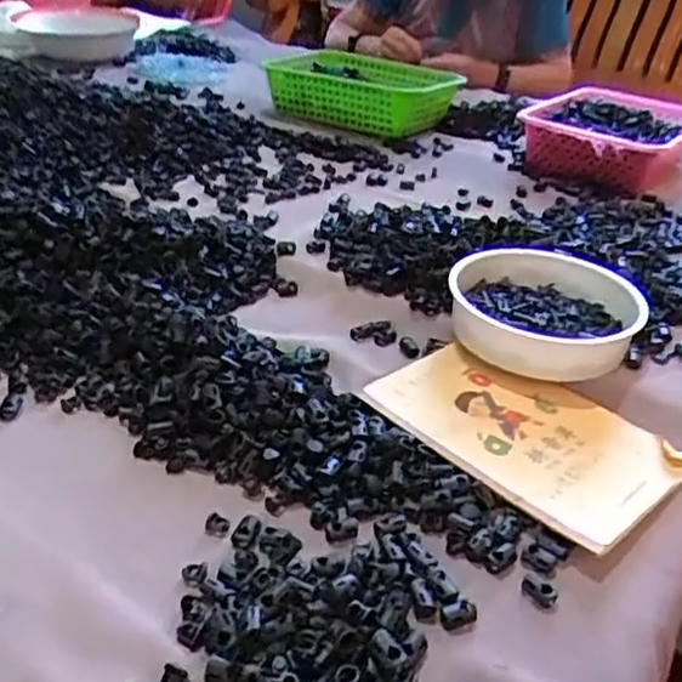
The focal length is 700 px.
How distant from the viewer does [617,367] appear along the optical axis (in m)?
0.582

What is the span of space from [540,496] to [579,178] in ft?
2.012

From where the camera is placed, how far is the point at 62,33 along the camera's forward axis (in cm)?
134.2

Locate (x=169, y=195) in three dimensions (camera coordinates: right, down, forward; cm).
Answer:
(-20.2, -17.1, 83.0)

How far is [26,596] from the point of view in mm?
385

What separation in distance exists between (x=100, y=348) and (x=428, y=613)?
1.077ft

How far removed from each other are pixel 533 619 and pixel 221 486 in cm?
21.0

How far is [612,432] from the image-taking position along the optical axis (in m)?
0.524

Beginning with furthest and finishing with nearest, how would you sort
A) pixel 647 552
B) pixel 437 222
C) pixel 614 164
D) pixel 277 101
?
pixel 277 101 > pixel 614 164 > pixel 437 222 > pixel 647 552

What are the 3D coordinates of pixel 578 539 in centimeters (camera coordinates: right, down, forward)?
(14.6, 12.2, 43.5)

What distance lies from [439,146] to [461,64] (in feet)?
1.299

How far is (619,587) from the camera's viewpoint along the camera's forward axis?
427mm

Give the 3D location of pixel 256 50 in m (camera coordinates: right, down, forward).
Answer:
(-0.177, -0.611, 1.480)

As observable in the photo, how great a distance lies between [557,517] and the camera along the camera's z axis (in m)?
0.448

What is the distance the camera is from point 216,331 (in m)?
0.542

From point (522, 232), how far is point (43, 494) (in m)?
0.511

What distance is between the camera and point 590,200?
0.901 m

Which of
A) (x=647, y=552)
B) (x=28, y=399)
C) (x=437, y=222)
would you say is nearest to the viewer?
(x=647, y=552)

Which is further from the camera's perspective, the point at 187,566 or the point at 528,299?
the point at 528,299

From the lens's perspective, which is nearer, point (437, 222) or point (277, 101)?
point (437, 222)

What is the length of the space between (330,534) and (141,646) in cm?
12.6

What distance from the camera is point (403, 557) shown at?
41.7 centimetres

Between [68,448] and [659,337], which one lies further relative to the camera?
[659,337]
